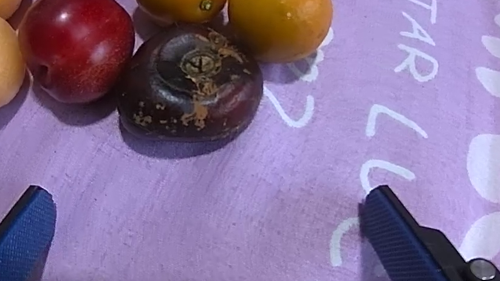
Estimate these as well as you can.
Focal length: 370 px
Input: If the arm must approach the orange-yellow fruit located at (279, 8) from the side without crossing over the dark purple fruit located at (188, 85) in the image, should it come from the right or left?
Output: right
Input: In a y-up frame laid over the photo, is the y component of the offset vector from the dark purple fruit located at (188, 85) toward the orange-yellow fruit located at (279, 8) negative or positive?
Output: positive
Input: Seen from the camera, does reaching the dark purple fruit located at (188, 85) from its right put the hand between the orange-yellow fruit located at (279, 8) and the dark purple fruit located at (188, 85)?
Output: yes
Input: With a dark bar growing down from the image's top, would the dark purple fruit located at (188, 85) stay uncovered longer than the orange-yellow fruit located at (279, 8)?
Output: yes
